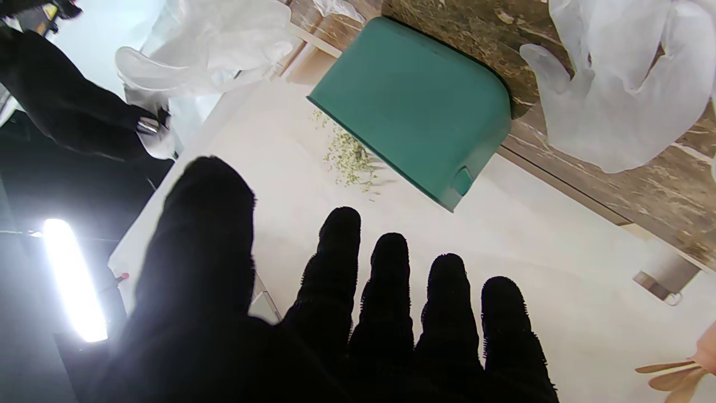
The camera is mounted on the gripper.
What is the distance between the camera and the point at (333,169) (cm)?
around 83.1 cm
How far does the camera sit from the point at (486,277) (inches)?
around 23.1 in
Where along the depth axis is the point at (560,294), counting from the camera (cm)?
around 52.0 cm
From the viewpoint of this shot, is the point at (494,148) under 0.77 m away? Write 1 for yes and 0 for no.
1
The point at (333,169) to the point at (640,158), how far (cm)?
around 67.3 cm
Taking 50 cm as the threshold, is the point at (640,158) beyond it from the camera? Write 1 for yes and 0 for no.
0
